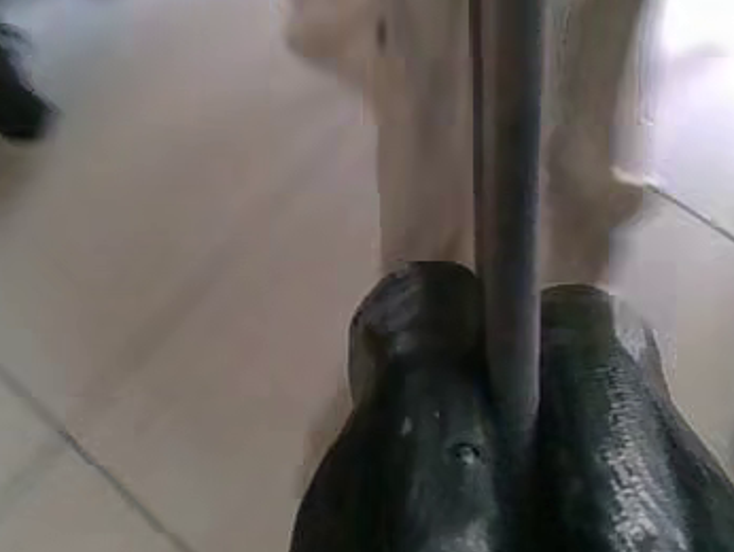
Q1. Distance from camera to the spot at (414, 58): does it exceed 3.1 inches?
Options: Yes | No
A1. Yes

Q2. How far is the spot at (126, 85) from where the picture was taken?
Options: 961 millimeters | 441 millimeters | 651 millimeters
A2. 961 millimeters

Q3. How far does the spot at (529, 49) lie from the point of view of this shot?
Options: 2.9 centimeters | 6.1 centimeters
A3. 6.1 centimeters

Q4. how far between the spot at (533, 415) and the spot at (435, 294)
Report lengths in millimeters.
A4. 14 millimeters

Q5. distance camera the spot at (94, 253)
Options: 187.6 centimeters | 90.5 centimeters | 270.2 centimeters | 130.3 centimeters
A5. 90.5 centimeters

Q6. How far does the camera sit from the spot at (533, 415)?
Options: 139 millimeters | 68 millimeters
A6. 68 millimeters

